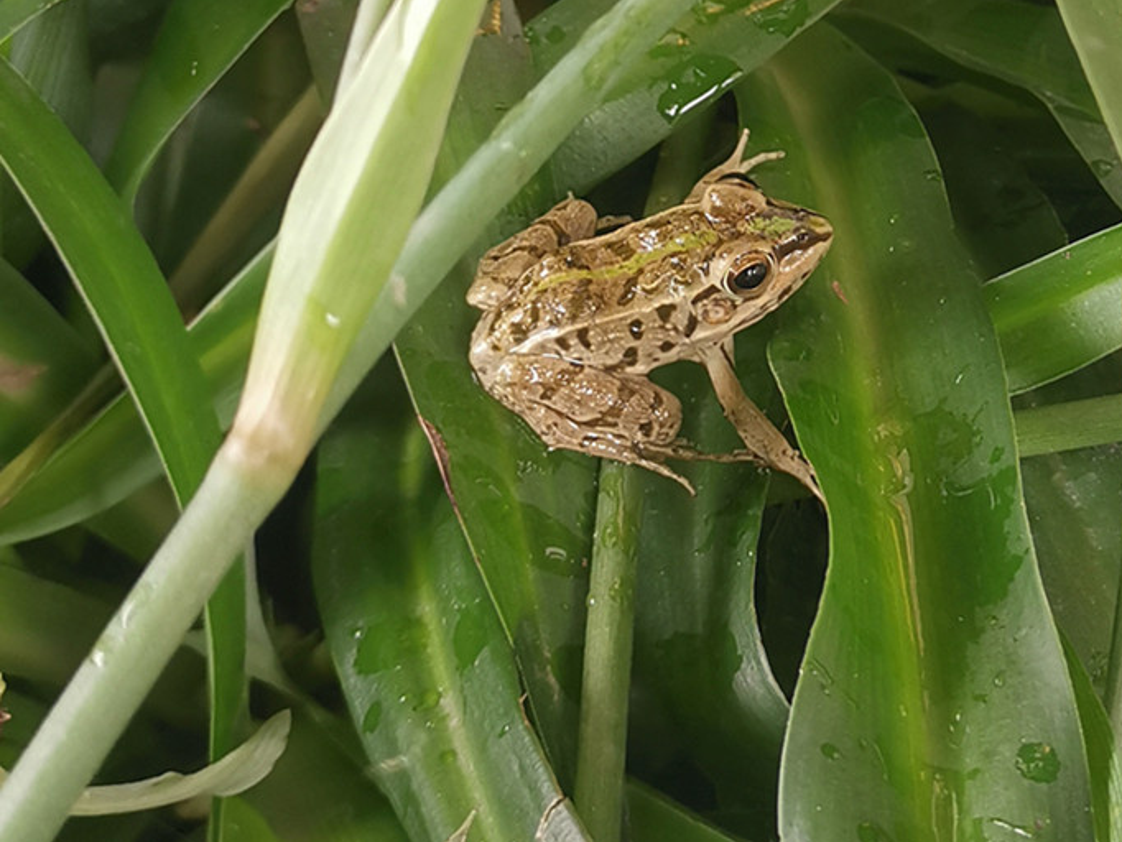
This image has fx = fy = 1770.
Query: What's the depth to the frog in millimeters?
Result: 198
